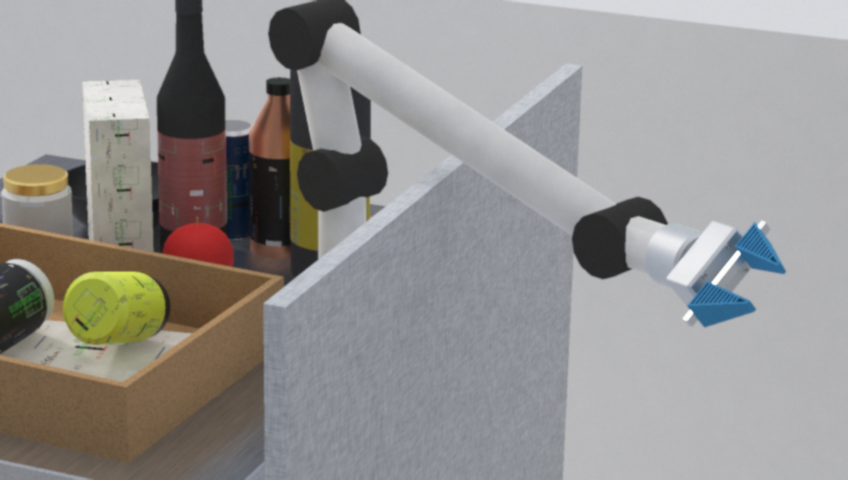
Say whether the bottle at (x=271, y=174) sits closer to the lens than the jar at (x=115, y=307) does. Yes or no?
no
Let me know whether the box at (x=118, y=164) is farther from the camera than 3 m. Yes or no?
no
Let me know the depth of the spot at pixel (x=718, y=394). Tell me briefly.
The depth of the spot at pixel (x=718, y=394) is 4.10 m.
